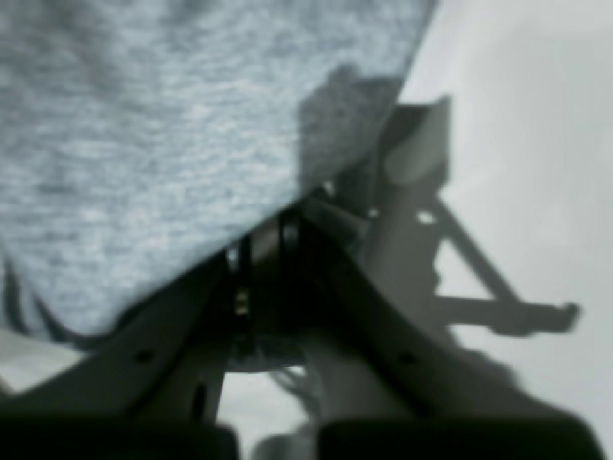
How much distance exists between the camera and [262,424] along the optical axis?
0.627 ft

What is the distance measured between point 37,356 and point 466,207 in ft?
0.863

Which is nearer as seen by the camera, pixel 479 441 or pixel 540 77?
pixel 479 441

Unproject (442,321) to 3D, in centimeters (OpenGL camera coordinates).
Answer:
(5.5, -3.8, -15.0)

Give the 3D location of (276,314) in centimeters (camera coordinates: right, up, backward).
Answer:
(-0.9, -2.4, -9.9)

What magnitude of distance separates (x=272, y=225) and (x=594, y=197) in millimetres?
108

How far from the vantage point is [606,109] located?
0.382ft

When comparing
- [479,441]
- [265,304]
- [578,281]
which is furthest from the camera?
[578,281]

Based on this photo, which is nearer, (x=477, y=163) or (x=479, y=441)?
(x=479, y=441)

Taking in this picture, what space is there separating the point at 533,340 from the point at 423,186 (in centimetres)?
7.7

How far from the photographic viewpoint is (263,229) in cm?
9.8

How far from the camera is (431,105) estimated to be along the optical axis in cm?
12.2

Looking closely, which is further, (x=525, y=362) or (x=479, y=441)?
(x=525, y=362)

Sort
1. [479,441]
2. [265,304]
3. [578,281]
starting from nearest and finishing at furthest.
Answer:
[479,441] < [265,304] < [578,281]

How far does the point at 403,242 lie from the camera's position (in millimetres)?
141

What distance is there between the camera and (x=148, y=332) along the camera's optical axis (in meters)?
0.061

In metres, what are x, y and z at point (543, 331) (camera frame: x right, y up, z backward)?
(0.091, -0.039, -0.145)

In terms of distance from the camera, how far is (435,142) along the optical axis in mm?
126

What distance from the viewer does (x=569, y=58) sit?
0.113 metres

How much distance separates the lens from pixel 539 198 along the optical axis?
12.8 centimetres

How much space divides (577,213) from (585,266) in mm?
21

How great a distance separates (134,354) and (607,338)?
6.54 inches

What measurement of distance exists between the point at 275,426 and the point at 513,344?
12.4 cm
